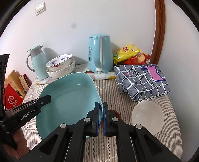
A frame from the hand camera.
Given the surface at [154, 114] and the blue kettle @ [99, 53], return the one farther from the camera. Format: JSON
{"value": "blue kettle @ [99, 53]"}
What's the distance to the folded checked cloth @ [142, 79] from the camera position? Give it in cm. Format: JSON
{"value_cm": 32.3}
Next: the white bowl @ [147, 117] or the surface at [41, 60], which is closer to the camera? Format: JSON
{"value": "white bowl @ [147, 117]"}
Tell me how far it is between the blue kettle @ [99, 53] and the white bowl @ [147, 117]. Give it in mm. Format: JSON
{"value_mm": 318}
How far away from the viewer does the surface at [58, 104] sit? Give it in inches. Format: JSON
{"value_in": 6.0}
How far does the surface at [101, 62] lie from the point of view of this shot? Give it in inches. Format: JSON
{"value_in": 13.8}
